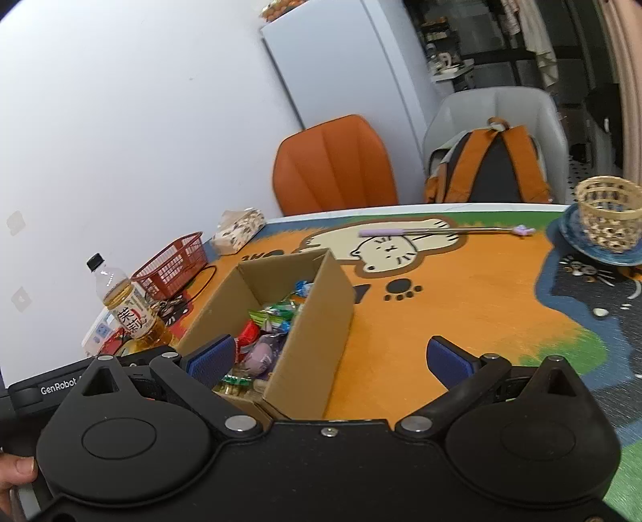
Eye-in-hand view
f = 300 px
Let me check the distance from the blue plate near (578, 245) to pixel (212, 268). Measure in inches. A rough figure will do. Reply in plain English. Best guess: 30 in.
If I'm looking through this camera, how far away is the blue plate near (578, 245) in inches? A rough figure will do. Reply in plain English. The blue plate near (578, 245) sits about 11 in away.
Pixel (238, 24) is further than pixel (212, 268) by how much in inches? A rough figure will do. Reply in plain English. My estimate is 8 in.
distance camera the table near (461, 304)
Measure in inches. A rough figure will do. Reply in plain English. Approximately 13 in.
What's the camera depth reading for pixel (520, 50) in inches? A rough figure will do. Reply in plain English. 73 in.
